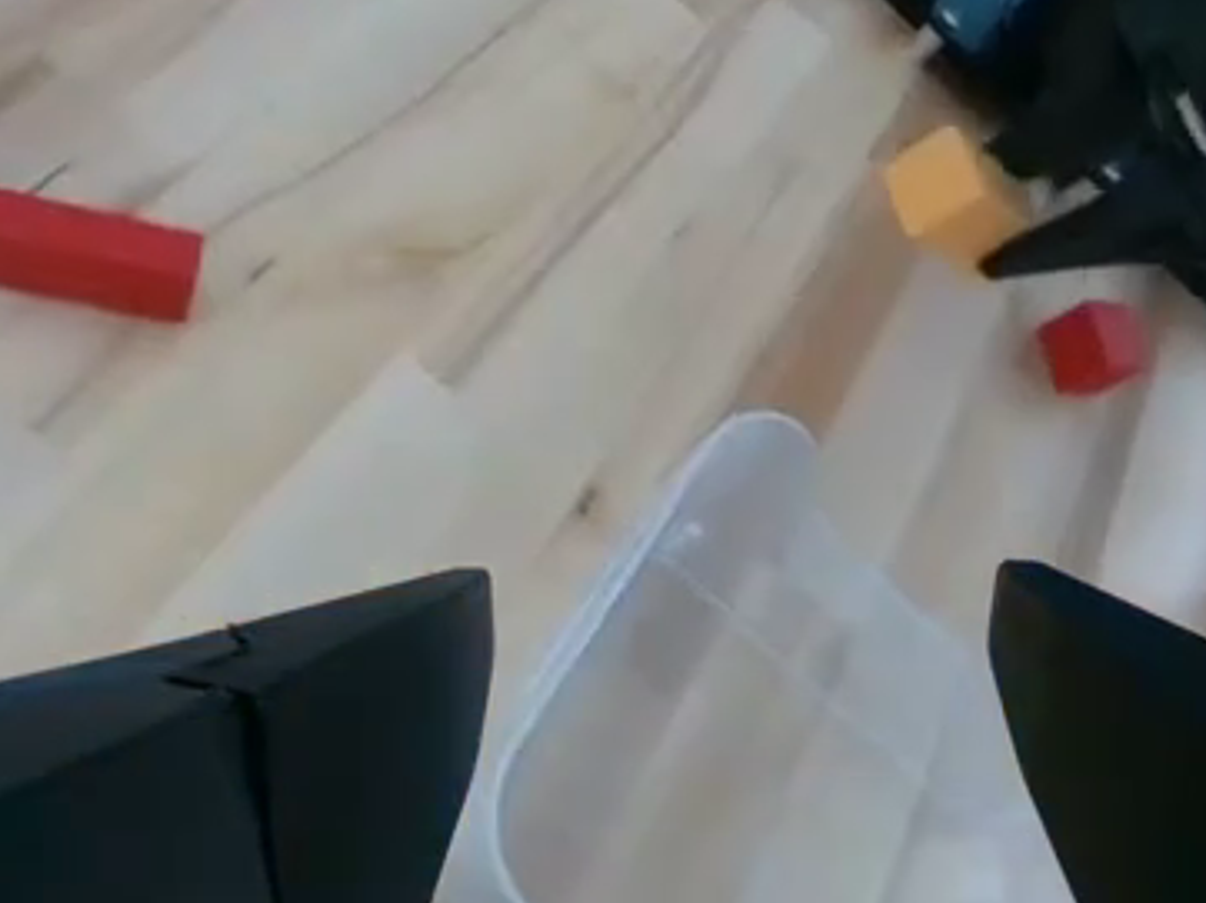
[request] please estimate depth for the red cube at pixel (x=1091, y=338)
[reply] 0.451m
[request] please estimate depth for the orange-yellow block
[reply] 0.371m
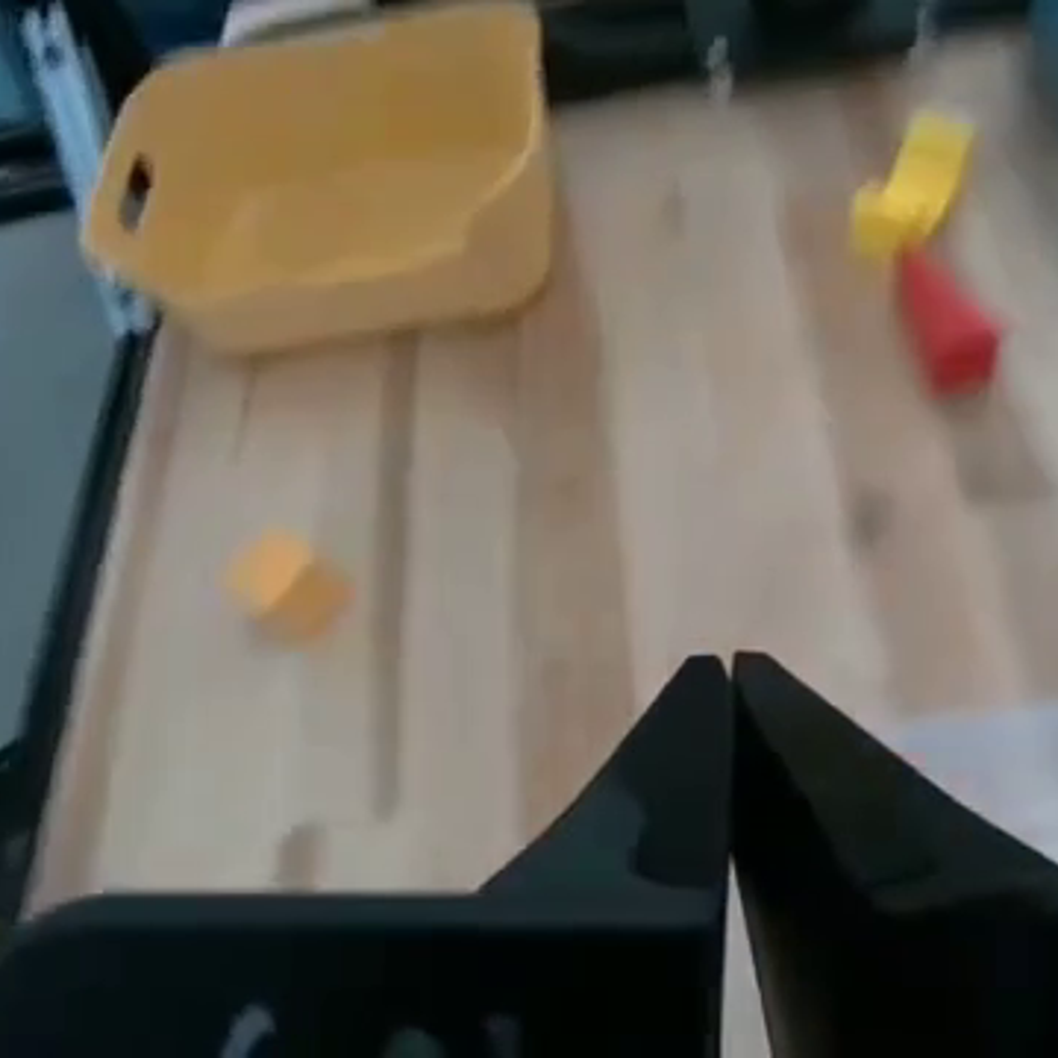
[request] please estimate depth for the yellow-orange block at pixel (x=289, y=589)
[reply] 0.364m
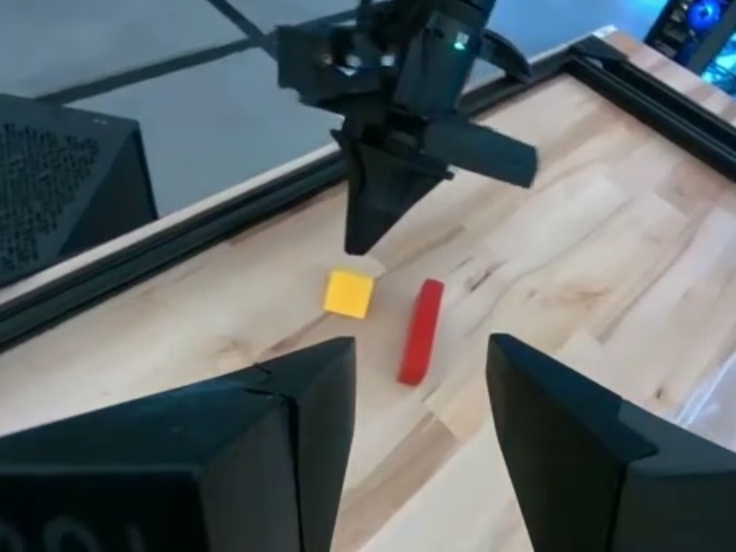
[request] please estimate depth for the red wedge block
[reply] 0.376m
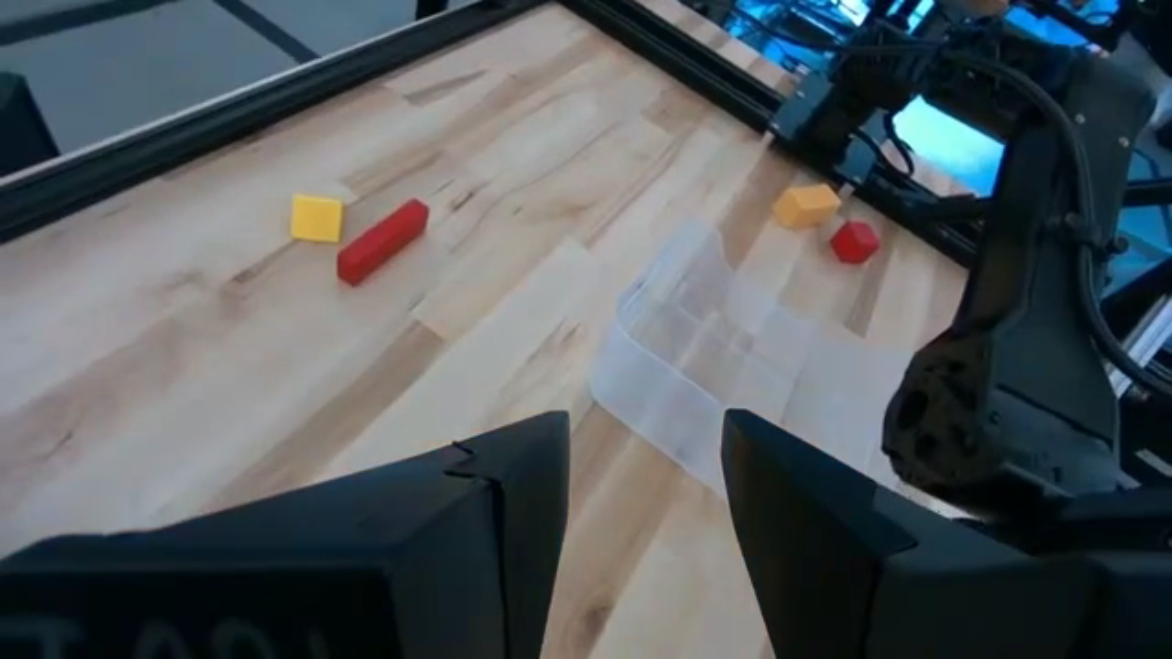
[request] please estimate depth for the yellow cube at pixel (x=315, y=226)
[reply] 0.401m
